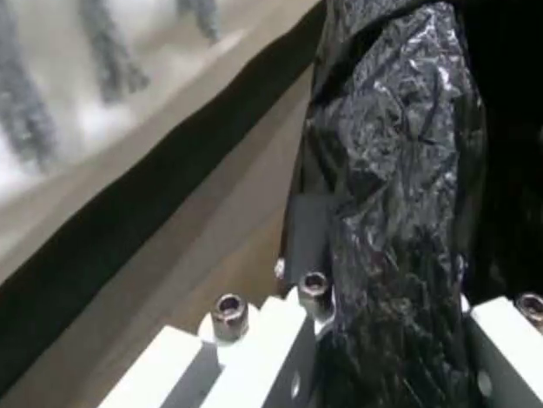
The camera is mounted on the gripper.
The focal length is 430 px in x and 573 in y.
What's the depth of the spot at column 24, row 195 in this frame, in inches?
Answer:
About 8.0 in.
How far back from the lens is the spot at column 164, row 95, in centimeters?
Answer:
It's about 24.2 cm away.
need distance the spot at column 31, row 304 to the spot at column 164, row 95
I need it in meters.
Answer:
Roughly 0.159 m in a straight line.
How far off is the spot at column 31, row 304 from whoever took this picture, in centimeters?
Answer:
Close to 31.2 cm.
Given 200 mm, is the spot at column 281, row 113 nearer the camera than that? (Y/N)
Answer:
N
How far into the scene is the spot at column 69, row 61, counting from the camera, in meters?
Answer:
Approximately 0.192 m.
